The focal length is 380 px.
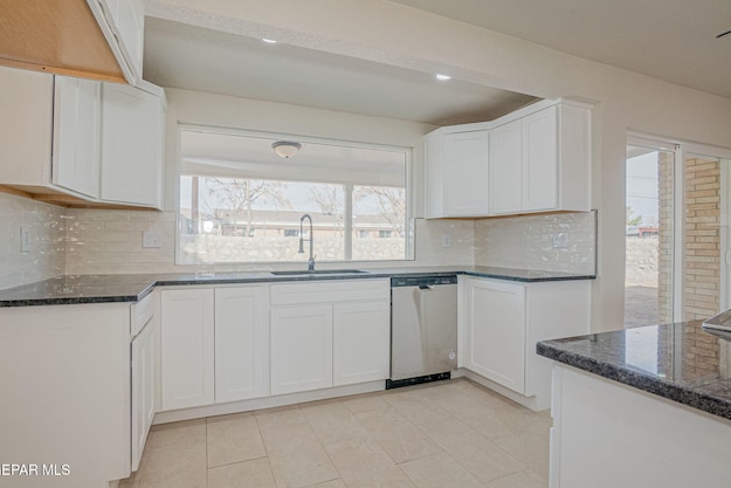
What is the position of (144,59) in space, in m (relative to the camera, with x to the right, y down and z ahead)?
(-1.44, -1.21, 2.48)

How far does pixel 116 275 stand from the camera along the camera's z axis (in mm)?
2684

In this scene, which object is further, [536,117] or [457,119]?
[457,119]

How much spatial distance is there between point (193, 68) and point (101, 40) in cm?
171

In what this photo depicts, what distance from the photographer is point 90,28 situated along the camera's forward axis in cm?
101

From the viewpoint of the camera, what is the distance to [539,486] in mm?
1841

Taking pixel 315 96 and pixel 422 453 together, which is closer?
pixel 422 453

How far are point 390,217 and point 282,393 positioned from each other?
1.89 metres

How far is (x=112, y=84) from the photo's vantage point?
2253 millimetres

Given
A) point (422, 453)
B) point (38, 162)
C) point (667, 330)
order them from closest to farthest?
point (667, 330) → point (38, 162) → point (422, 453)

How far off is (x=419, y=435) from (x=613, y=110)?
2.66m

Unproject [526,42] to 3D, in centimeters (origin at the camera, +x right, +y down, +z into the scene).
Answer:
(101, -126, 239)

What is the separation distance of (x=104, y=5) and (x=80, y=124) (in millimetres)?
1185

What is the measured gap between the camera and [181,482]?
6.11 feet

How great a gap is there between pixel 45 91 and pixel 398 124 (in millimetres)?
2703

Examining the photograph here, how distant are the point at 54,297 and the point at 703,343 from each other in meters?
2.30

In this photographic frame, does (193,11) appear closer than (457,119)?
Yes

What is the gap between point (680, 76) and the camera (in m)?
2.98

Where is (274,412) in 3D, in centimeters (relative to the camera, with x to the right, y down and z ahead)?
(-63, 117, 265)

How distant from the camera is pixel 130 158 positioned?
2.39 m

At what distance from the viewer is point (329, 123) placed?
339cm

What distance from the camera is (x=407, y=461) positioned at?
2.05m

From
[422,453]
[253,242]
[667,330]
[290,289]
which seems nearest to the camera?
[667,330]
